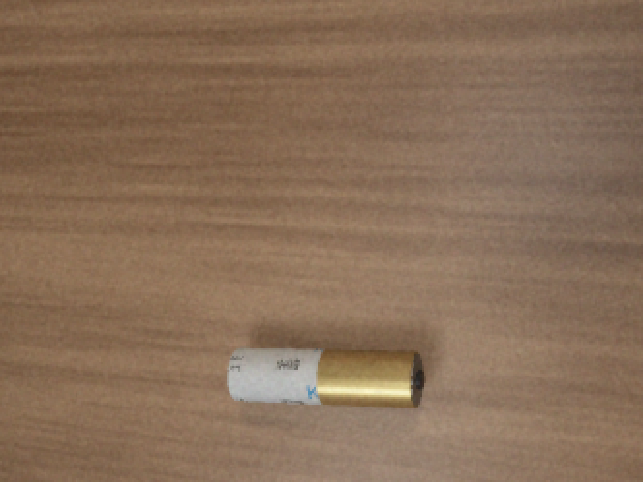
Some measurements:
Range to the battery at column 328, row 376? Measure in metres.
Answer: Approximately 0.182 metres.
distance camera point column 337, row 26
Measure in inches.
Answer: Point column 337, row 26 sits about 7.1 inches away.
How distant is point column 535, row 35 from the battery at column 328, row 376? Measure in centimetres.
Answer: Around 9.5 centimetres, point to point.
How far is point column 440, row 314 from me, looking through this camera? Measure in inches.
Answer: The camera is 7.2 inches from point column 440, row 314.
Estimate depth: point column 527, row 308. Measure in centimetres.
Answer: Approximately 17.6 centimetres.
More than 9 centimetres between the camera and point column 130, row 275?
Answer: yes
